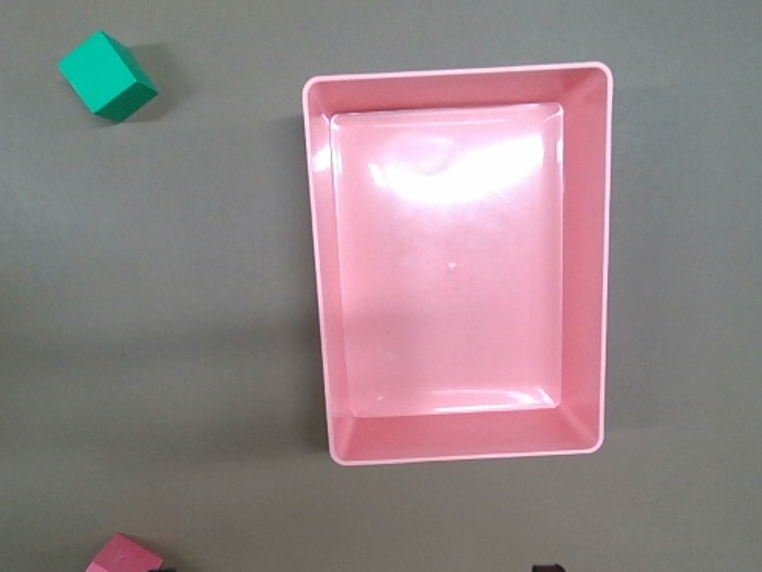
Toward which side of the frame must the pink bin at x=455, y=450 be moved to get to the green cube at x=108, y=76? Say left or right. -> Left
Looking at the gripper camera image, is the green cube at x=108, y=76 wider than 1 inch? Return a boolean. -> True
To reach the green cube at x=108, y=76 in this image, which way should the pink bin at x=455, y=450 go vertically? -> Up
